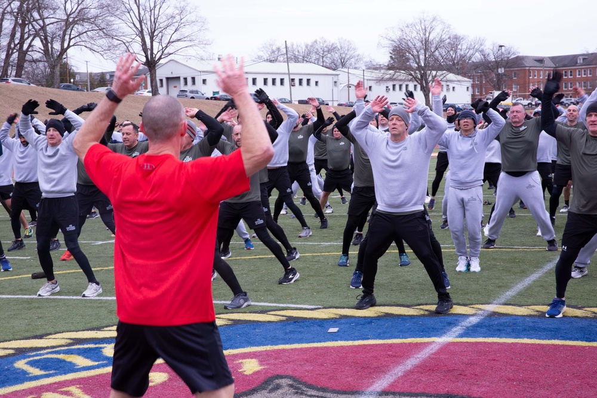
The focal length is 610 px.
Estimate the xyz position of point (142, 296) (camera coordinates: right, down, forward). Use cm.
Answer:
(-77, 48, 300)

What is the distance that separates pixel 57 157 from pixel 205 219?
5.89 meters

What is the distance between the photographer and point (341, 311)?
22.8 feet

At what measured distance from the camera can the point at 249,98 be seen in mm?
2852

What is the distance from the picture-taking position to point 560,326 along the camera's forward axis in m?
6.13

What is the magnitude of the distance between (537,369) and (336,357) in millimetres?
1665

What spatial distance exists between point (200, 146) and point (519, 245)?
6.32 meters

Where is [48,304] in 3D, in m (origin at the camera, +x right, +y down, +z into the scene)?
(-3.17, 1.33, 7.75)

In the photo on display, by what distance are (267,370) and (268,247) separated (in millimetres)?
3124

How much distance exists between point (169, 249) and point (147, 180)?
1.18ft

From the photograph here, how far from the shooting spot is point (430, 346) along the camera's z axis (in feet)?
18.4

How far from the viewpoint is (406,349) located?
5547 mm

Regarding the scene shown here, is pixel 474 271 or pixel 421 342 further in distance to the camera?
pixel 474 271

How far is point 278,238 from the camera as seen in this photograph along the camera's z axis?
9250 millimetres

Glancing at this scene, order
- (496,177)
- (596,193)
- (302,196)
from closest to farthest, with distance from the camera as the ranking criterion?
(596,193) < (496,177) < (302,196)

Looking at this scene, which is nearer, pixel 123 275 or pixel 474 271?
pixel 123 275

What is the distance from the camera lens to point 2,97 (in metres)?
42.5

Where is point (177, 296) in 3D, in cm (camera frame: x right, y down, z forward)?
(-59, 47, 296)

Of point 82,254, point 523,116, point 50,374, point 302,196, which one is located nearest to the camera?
point 50,374

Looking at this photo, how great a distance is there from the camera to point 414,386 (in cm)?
466

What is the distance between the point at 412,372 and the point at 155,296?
2758 mm

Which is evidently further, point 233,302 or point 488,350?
point 233,302

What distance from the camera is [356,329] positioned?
20.5ft
